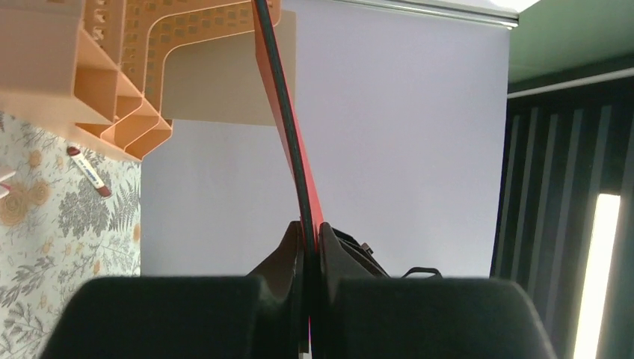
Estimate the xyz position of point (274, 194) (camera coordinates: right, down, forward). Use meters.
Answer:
(-0.114, 0.029, 0.826)

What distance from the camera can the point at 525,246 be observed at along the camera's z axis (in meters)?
2.172

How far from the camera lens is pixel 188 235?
0.794 metres

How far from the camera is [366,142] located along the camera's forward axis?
85.1 centimetres

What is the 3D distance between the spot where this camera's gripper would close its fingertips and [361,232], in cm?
73.8

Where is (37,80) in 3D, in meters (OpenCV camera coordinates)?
(-0.227, -0.083, 0.257)

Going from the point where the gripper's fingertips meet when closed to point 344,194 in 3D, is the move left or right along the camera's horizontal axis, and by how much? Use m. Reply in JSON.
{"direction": "right", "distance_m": 0.070}

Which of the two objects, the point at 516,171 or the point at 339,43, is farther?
the point at 516,171

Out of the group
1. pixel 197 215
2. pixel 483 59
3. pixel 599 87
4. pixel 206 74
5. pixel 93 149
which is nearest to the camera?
pixel 93 149

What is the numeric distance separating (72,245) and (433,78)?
85.6 centimetres

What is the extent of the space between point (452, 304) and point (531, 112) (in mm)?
2618

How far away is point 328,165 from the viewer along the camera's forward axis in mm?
841

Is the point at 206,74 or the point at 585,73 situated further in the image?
the point at 585,73

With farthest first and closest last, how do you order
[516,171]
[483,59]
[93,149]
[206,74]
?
[516,171] → [483,59] → [206,74] → [93,149]

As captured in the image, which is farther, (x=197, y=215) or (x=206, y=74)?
(x=197, y=215)

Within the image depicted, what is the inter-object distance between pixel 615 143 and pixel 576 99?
0.358 meters

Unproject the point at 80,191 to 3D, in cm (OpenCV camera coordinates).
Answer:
(-33.4, 1.1, 44.6)

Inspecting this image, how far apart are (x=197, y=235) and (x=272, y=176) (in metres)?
0.236

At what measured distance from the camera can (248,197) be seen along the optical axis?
81.4 centimetres

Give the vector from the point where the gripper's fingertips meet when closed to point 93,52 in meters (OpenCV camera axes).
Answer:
(-0.216, -0.145, 0.159)

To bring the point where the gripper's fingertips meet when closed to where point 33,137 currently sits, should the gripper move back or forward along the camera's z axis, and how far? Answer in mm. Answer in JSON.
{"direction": "forward", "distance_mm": 197}

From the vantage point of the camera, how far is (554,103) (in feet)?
6.559

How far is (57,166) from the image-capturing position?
15.45 inches

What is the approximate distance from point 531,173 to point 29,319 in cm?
251.0

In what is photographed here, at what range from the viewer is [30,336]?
35.6 cm

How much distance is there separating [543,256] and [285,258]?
2453 mm

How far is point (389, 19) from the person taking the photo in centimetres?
83.0
